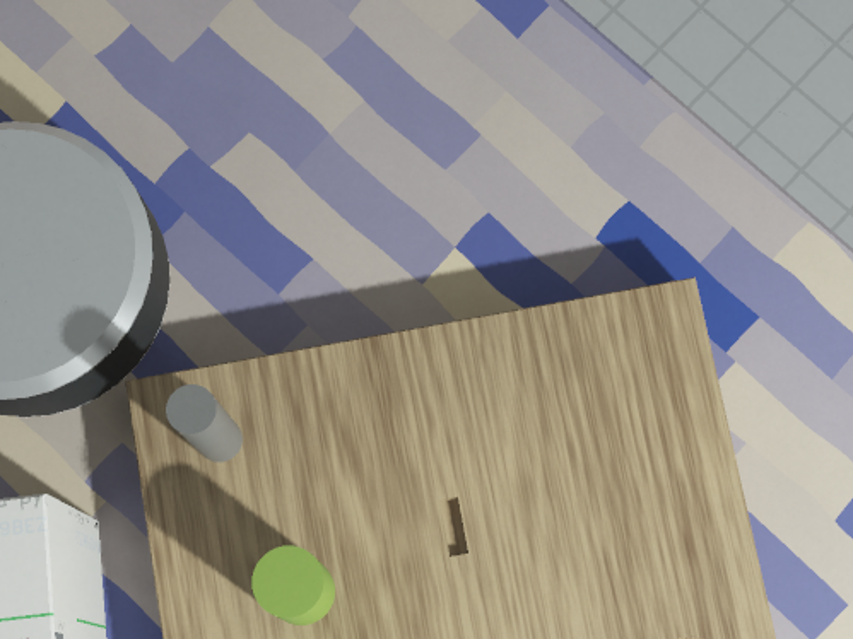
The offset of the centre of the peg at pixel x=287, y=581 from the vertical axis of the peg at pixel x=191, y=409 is 0.05 m.
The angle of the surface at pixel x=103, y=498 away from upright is 90 degrees.
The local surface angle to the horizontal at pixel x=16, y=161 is 0 degrees.
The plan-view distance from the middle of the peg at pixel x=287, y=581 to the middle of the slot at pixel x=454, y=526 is 0.05 m.
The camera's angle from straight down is 15 degrees.
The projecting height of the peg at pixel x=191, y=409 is 0.05 m.
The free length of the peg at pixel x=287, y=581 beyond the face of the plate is 0.03 m.
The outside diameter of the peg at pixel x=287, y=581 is 0.02 m.
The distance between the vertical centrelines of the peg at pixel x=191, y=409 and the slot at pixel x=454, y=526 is 0.07 m.
